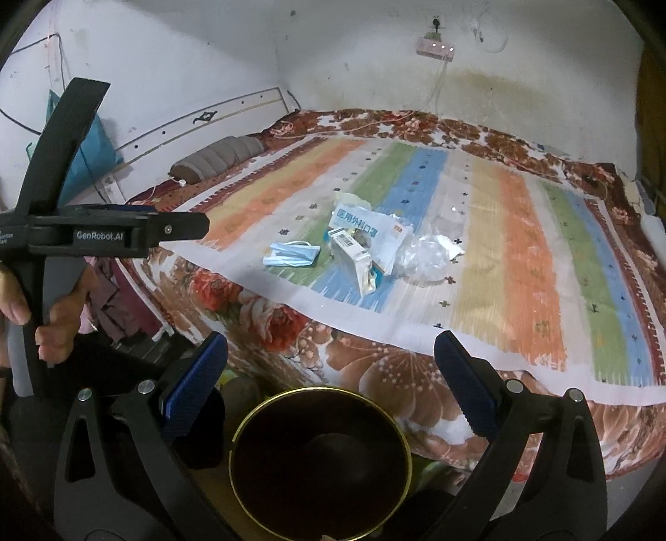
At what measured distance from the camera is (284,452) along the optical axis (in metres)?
0.401

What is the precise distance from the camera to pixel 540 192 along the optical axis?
629 mm

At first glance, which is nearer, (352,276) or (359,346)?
(359,346)

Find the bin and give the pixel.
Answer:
(321, 462)

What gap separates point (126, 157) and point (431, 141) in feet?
4.278

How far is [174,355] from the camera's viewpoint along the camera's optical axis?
0.856 metres

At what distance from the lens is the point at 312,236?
515mm

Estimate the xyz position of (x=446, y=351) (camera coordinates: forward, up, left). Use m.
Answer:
(0.108, -0.042, -0.055)

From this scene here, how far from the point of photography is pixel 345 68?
111.9cm

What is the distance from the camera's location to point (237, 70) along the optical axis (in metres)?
1.063

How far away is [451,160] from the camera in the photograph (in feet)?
2.614

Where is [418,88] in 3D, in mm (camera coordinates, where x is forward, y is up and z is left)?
(1010, 880, -444)

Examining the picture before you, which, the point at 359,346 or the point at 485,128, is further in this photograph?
the point at 485,128

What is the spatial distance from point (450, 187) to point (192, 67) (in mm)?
1291

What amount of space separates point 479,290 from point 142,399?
0.440 m

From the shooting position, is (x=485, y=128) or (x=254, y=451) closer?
(x=254, y=451)

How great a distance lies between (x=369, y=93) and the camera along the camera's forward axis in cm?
116.7

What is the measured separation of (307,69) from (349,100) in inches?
13.32
